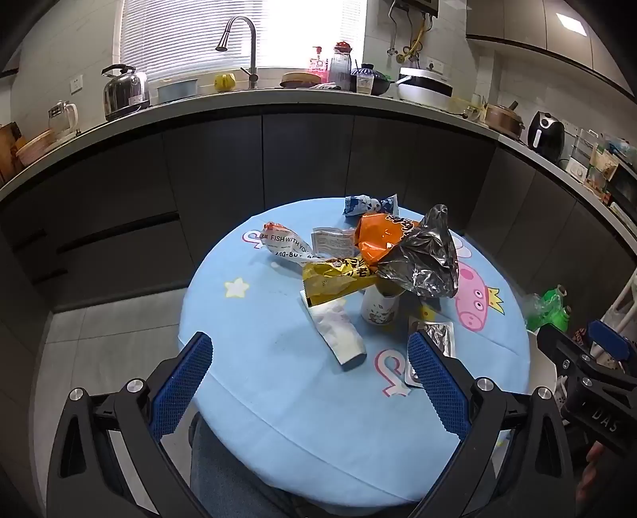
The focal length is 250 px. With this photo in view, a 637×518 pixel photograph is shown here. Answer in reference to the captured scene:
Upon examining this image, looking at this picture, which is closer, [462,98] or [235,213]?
[235,213]

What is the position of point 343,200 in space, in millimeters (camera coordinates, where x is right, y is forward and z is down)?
(71, 539, -153)

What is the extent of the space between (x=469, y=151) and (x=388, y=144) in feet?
1.906

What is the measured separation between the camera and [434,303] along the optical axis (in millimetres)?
331

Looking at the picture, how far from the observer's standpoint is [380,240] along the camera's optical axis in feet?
0.850

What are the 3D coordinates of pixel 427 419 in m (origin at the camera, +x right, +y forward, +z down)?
(0.125, 0.208, 0.164)

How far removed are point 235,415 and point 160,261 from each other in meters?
0.917

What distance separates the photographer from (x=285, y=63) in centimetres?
93.9

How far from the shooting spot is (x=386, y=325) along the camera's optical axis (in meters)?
0.302

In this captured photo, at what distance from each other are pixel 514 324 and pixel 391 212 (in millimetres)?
319

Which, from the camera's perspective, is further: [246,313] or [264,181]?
[264,181]

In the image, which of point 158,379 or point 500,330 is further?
point 500,330

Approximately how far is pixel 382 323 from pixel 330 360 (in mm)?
82

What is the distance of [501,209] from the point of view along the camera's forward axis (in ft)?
3.757

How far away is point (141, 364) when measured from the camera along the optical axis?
2.461 feet

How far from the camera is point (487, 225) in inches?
50.77

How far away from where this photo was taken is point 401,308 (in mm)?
324

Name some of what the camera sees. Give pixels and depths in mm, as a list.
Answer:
- blue tablecloth (279, 399): 225 mm
- paper cup (378, 309): 277 mm
